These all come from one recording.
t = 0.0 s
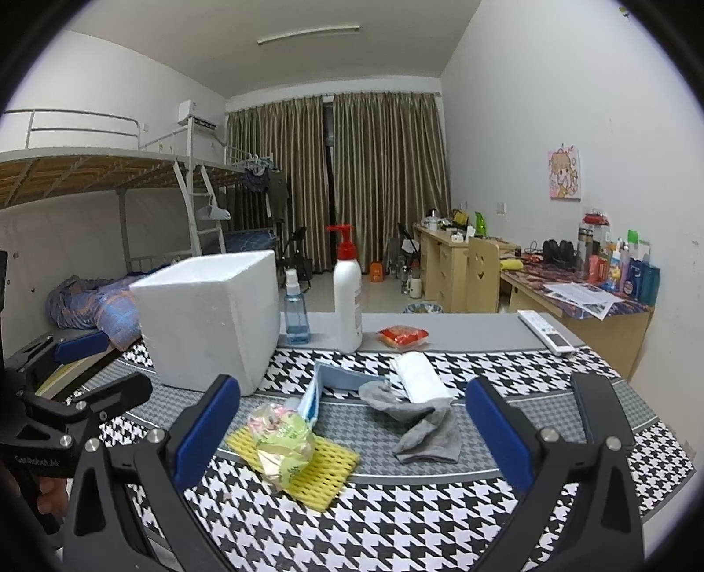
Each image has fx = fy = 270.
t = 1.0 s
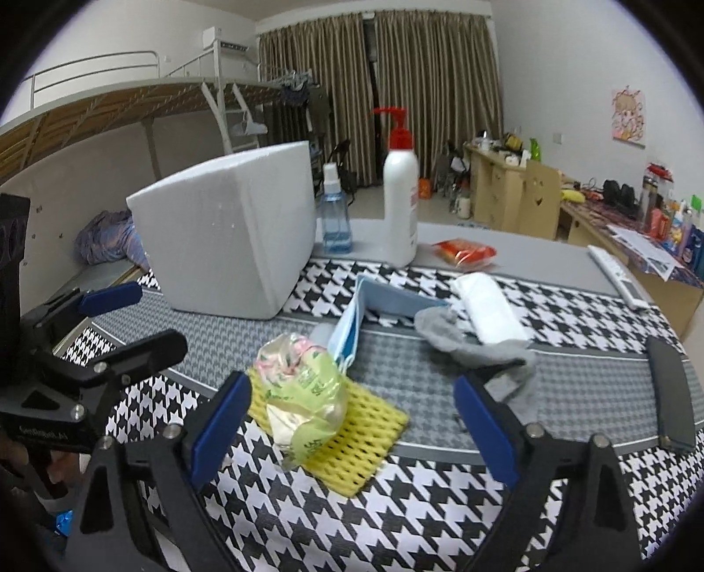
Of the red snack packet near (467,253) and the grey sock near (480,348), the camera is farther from the red snack packet.
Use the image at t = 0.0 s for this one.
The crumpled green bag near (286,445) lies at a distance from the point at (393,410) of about 0.109 meters.
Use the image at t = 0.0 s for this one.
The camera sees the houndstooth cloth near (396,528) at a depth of 0.155 meters.
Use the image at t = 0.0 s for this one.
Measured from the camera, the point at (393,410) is 0.247 meters away.
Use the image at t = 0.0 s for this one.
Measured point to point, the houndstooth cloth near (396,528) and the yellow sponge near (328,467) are 0.085 meters apart.
